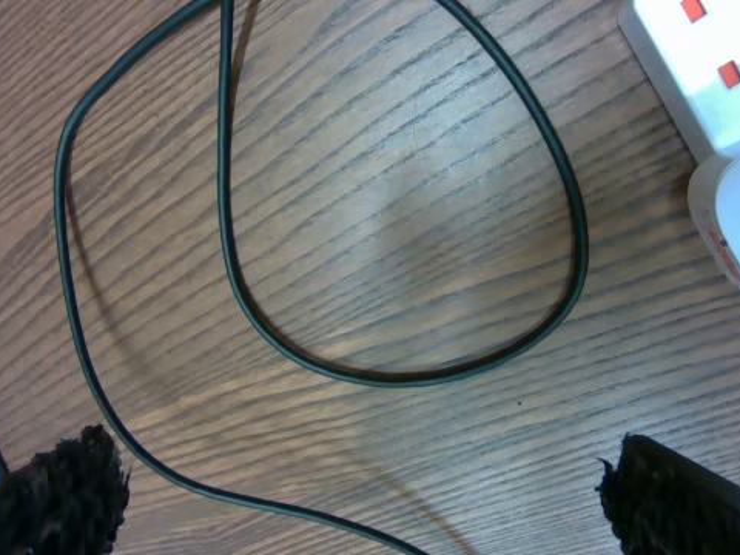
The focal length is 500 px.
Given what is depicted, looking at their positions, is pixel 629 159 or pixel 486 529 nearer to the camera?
pixel 629 159

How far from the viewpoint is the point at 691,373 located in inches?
7.50

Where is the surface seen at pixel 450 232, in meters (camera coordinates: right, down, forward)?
(0.033, -0.018, 0.201)

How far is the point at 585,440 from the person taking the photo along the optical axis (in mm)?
208

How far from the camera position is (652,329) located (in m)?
0.19

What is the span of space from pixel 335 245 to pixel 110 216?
0.377ft

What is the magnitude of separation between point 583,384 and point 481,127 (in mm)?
111

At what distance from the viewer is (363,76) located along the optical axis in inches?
7.66

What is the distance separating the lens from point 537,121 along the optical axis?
181 millimetres

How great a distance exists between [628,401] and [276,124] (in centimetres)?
18.3

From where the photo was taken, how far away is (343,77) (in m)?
0.20

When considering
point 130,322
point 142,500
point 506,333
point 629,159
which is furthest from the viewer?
point 142,500

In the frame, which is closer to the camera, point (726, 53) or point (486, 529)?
point (726, 53)

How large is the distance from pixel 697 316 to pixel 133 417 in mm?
272

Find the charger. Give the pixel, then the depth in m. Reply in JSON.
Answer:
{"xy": [396, 376], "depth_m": 0.224}

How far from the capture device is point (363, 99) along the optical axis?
197 mm

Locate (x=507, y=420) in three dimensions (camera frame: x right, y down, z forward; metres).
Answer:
(0.060, 0.062, 0.215)

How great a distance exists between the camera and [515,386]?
0.21 metres
